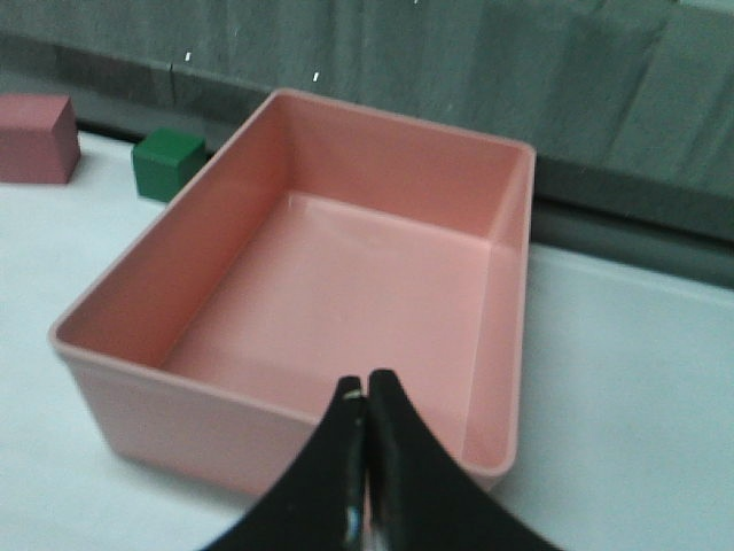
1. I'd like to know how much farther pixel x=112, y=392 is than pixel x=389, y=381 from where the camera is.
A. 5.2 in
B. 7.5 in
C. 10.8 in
B
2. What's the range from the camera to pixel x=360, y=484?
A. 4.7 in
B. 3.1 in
B
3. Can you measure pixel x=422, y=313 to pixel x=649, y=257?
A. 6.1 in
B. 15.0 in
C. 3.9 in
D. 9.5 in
D
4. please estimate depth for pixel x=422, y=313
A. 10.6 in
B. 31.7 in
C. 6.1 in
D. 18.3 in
D
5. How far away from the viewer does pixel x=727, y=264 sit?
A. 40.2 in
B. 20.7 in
B
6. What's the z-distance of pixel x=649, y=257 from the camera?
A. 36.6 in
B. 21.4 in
B
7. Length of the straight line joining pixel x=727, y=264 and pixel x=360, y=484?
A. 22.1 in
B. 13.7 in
A
